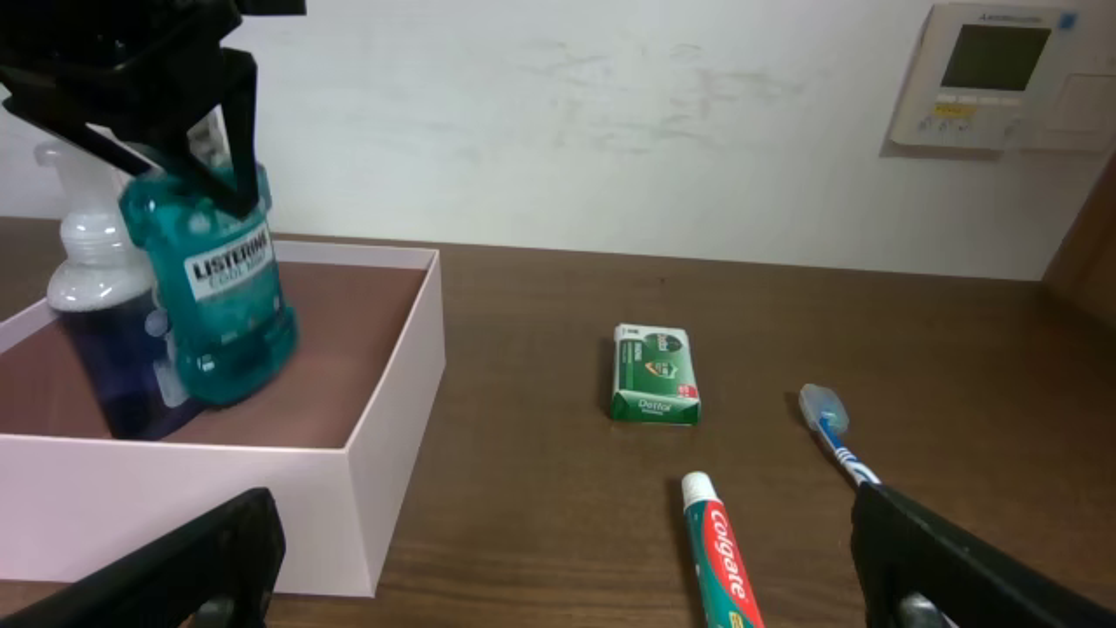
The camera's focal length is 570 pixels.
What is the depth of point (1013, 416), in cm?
41.1
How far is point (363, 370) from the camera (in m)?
0.408
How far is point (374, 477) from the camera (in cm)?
24.9
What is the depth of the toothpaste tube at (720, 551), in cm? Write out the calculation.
Physical size: about 2.1 cm
Opposite edges: (694, 559), (736, 547)
Size in pixels = sqrt((736 - 694)^2 + (559 - 547)^2) = 44 px
Depth = focal length * physical size / size in pixels = 570 * 2.1 / 44 = 27.2 cm
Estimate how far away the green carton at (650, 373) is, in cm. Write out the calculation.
Physical size: about 5.3 cm
Opposite edges: (614, 372), (692, 376)
Size in pixels = sqrt((692 - 614)^2 + (376 - 372)^2) = 78 px
Depth = focal length * physical size / size in pixels = 570 * 5.3 / 78 = 38.7 cm
